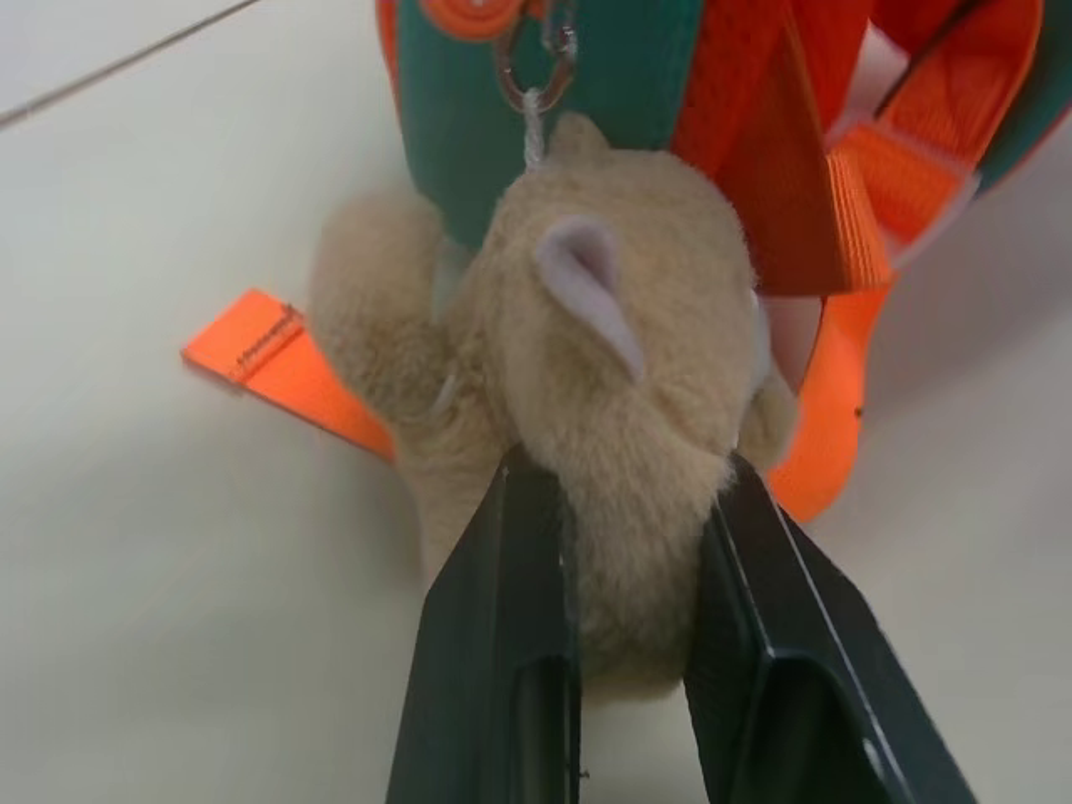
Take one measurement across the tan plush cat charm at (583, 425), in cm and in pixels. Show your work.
Real span ~ 6.2 cm
Opposite edges: (496, 206), (681, 669)
Span in pixels = sqrt((681 - 496)**2 + (669 - 206)**2) = 499 px
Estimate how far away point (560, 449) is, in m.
0.07
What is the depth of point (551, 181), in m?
0.09
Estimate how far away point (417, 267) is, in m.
0.10
